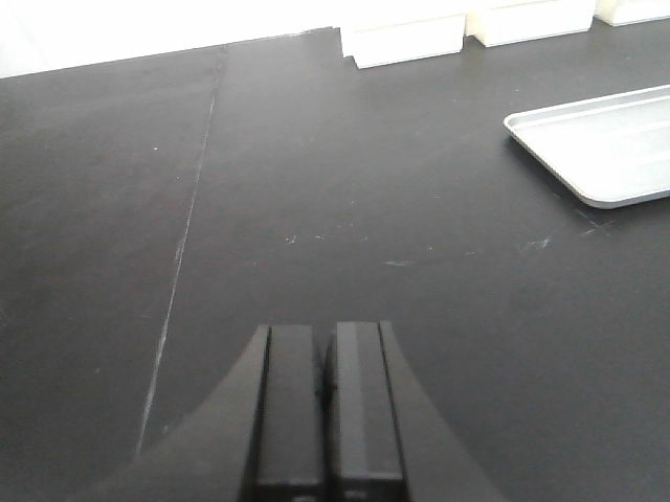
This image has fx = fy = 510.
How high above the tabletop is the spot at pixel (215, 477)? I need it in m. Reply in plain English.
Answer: Relative to the tabletop, the height of the spot at pixel (215, 477) is 0.154 m.
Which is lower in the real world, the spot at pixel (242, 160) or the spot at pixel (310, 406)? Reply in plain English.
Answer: The one that's lower is the spot at pixel (242, 160).
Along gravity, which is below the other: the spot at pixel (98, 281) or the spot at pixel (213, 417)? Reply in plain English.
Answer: Of the spot at pixel (98, 281) and the spot at pixel (213, 417), the spot at pixel (98, 281) is lower.
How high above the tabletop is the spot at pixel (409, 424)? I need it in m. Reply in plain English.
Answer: Measured up from the tabletop, the spot at pixel (409, 424) is at 0.143 m.
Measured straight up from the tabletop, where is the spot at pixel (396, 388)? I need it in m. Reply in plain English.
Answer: Relative to the tabletop, the height of the spot at pixel (396, 388) is 0.140 m.
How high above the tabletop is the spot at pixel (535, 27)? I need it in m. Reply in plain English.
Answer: Relative to the tabletop, the height of the spot at pixel (535, 27) is 0.017 m.
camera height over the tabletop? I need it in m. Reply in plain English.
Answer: The camera is 0.218 m above the tabletop.
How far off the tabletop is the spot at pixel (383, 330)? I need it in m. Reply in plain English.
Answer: The spot at pixel (383, 330) is 0.136 m above the tabletop.
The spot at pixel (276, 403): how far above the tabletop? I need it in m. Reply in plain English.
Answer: Measured up from the tabletop, the spot at pixel (276, 403) is at 0.142 m.
